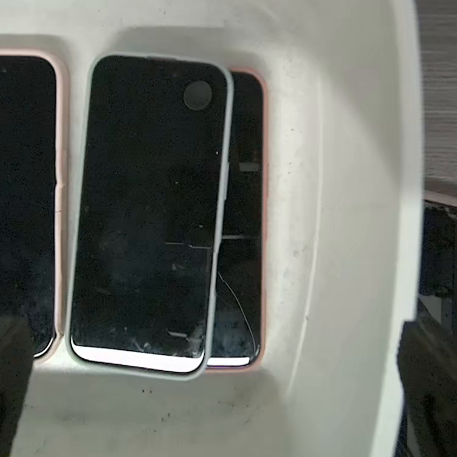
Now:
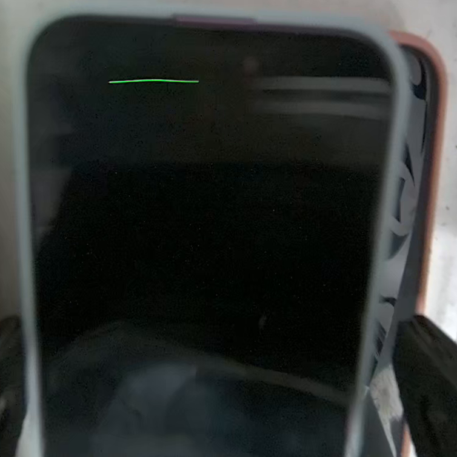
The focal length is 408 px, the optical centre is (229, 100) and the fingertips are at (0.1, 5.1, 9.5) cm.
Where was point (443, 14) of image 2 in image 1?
[277, 63]
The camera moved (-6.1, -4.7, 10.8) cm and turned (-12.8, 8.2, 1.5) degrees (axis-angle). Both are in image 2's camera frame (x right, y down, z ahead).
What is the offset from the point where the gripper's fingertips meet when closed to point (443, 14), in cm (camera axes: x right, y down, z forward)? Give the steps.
Same point in image 1: (277, 63)
Lens distortion: small
Without the rotation = (277, 63) rotated by (12.8, -8.2, -1.5) degrees = (217, -33)
Parallax in x = 217 − 443 = -226 px
Pixels from centre = 217 − 229 = -12 px
Depth = (focal length × move right − pixels from centre × move ahead) / parallax = (408 × (-6.1) − (-12) × 10.8) / (-226) = (-2488.8 − (-129.6)) / (-226) = -2359.2 / (-226) = 10.4 cm
Right of the camera = (x − centre x) × depth / focal length = (443 − 229) × 10.4 / 408 = 5.5 cm
Down from the camera = (y − centre y) × depth / focal length = (14 − 100) × 10.4 / 408 = -2.2 cm
From the fingertips = (right, down, depth) − fingertips = (5.5, -2.2, 10.4) − (0.1, 5.1, 9.5) = (5.4, -7.3, 0.9) cm
Between the fingers? no
